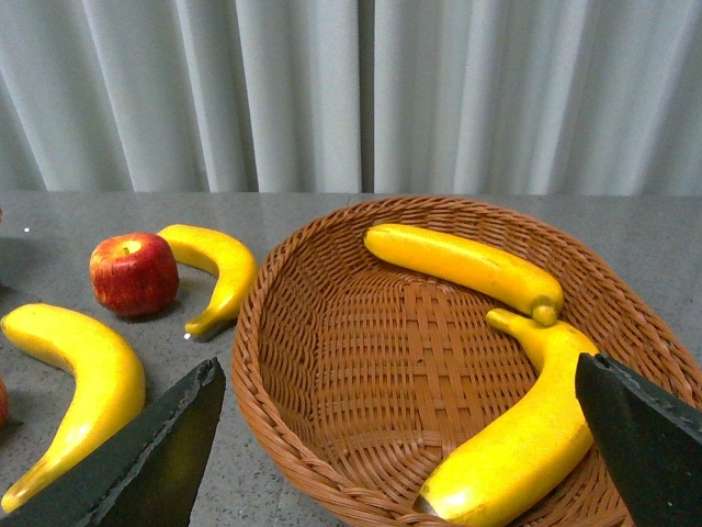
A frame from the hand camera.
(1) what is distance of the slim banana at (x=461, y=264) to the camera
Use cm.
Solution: I'd say 37.1 cm.
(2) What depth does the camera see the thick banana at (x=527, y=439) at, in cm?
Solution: About 21.7 cm.
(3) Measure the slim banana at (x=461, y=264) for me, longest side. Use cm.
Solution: Around 17.4 cm long.
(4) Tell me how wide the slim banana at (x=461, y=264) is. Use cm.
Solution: 4.1 cm or so.
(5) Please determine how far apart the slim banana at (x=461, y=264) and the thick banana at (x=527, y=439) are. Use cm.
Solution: Close to 17.8 cm.
